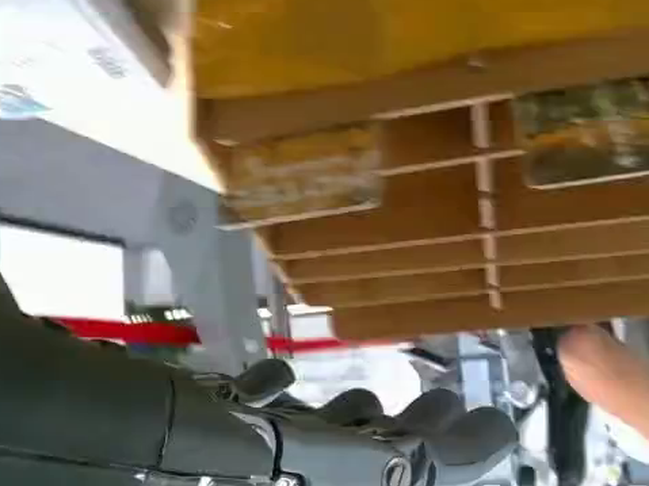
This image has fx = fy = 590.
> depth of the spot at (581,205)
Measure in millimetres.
244 mm
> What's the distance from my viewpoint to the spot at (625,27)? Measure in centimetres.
18.1 cm
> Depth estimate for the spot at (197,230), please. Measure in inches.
60.9 in
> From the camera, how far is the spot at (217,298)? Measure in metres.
1.496 m
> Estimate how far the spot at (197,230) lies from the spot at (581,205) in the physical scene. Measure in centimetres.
137.4 cm
